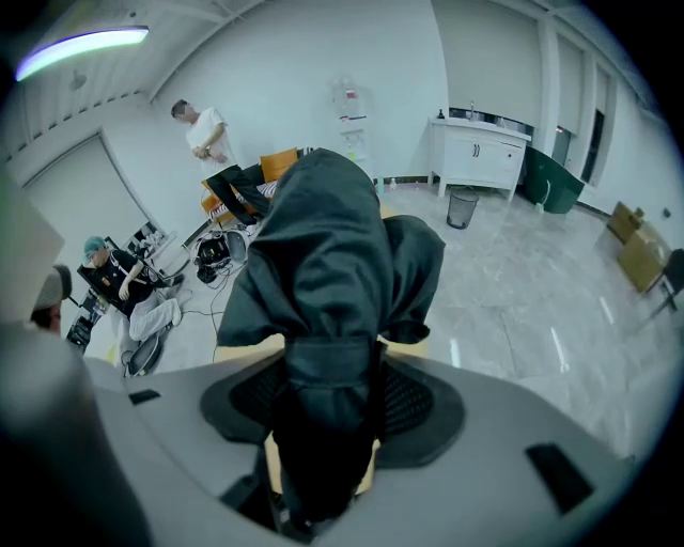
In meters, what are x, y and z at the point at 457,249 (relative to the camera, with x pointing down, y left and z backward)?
(-0.179, -0.845, -0.937)

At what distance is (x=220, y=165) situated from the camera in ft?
3.718

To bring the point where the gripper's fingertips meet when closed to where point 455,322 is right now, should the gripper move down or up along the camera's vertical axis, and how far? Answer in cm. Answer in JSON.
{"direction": "down", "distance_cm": 17.2}

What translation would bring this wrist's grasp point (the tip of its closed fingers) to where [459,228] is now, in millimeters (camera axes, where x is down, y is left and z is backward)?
(-429, -991, -954)

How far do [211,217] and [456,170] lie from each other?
3.044m

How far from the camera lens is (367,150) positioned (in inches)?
53.78

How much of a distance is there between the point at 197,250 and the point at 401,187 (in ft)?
7.599

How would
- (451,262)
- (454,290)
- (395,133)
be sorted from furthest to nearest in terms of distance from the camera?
(395,133), (451,262), (454,290)

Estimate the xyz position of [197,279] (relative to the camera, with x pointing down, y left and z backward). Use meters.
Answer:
(0.038, 1.473, -1.443)

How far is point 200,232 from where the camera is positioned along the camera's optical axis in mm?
2441

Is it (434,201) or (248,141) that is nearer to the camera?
(434,201)

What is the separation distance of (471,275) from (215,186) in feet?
7.341

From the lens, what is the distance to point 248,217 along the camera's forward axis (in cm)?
167.5

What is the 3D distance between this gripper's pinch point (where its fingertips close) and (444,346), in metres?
0.759

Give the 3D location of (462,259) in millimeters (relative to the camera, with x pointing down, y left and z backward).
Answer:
(-108, -827, -880)

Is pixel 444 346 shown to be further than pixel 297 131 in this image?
No

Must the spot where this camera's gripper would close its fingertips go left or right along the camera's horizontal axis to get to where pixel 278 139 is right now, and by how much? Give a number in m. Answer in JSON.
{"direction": "left", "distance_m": 0.665}

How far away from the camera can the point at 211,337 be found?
0.941 m

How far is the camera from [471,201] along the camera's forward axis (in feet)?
2.898

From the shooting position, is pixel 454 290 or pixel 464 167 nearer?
pixel 454 290

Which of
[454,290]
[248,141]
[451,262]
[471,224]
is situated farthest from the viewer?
[248,141]

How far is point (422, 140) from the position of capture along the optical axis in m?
1.348

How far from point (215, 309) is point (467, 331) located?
5.362ft

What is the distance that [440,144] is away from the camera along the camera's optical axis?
112.7cm

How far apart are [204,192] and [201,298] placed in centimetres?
216.7

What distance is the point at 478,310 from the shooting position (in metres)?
0.658

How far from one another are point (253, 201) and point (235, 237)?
16.58 inches
